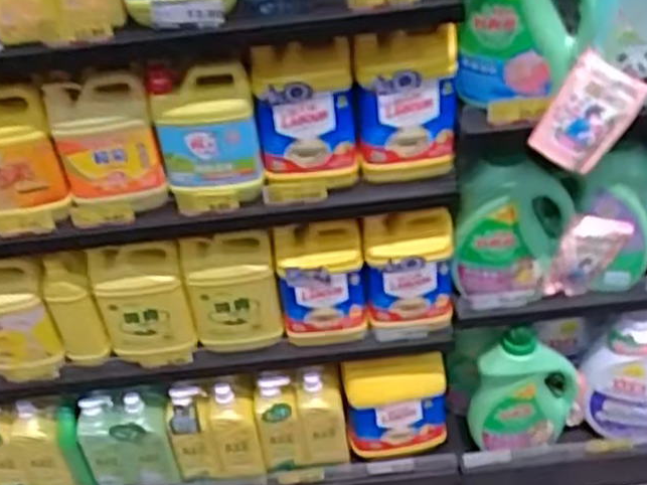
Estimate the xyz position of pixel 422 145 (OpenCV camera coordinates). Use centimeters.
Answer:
(15.0, -14.8, 119.0)

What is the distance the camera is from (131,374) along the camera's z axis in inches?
55.65

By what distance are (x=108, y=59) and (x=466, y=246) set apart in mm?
671

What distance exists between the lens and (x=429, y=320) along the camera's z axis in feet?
4.560

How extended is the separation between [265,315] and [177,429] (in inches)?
12.38

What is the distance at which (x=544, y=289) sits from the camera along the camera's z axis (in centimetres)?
137.7

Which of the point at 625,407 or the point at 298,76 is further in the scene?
the point at 625,407

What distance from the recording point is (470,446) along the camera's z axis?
1.669 meters

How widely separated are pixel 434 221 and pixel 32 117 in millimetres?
631

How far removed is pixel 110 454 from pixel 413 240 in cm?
72.7

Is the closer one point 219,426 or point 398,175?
point 398,175

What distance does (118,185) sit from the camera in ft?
3.809

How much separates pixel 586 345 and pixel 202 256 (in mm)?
830

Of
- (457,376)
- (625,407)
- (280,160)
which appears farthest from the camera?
(457,376)

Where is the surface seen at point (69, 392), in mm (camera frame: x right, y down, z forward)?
(-466, 276, 1425)

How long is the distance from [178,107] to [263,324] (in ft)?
1.479

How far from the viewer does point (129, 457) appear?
4.932ft

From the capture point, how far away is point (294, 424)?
1496 millimetres

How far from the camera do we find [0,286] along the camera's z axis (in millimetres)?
1271

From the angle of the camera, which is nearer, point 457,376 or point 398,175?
point 398,175

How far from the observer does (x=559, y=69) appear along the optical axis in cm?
115.3

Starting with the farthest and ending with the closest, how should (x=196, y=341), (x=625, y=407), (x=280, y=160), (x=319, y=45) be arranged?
(x=625, y=407), (x=196, y=341), (x=280, y=160), (x=319, y=45)

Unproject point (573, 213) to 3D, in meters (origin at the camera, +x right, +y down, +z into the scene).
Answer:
(0.413, -0.048, 1.297)
